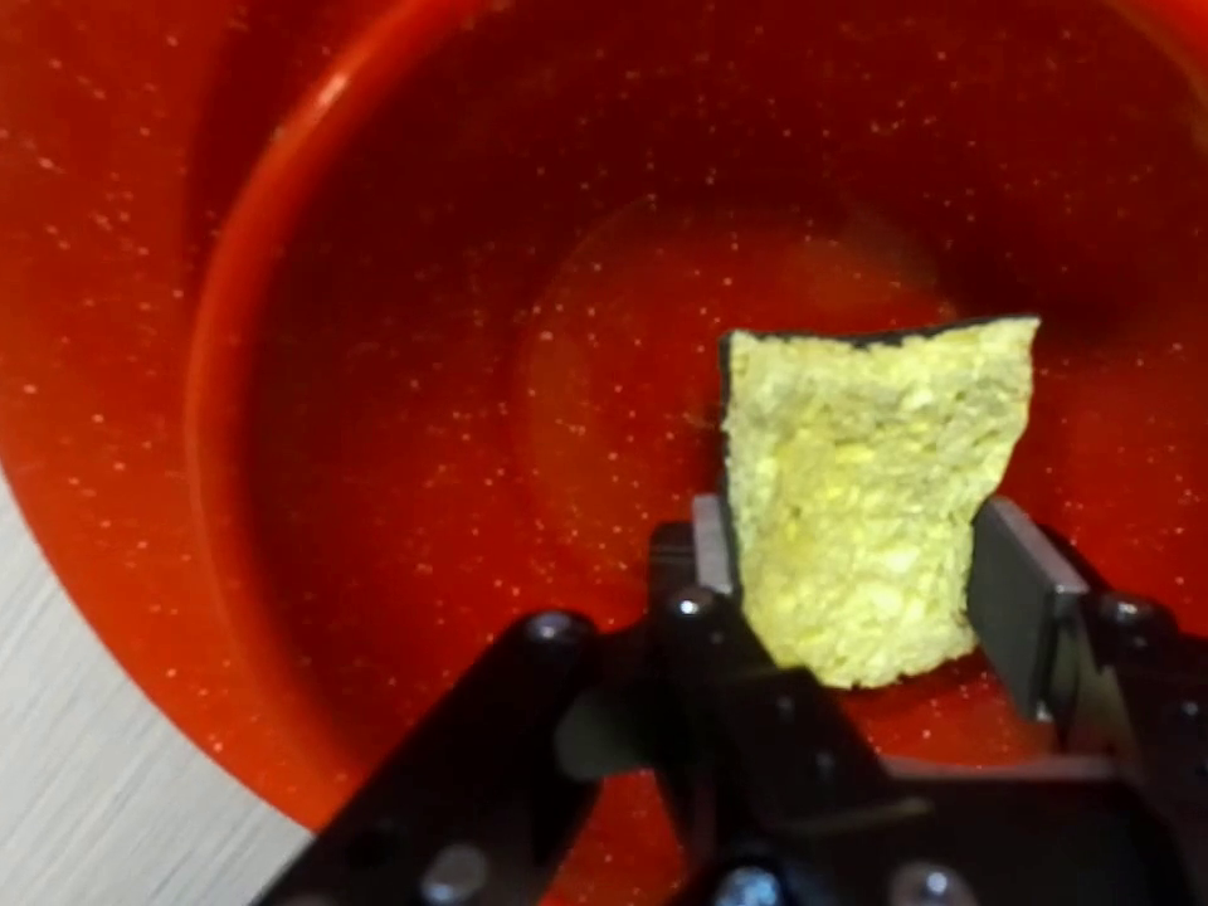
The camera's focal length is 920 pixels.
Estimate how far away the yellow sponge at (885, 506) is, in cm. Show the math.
Physical size ≈ 6.2 cm
Edge pixels: (878, 338), (893, 683)
Size in the image = √((893 − 878)² + (683 − 338)²) = 345 px
Distance from the camera = focal length × physical size ÷ size in the image = 920 × 6.2 ÷ 345 = 16.5 cm
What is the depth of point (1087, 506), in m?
0.179
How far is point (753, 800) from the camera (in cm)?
8.8
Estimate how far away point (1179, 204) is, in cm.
14.7
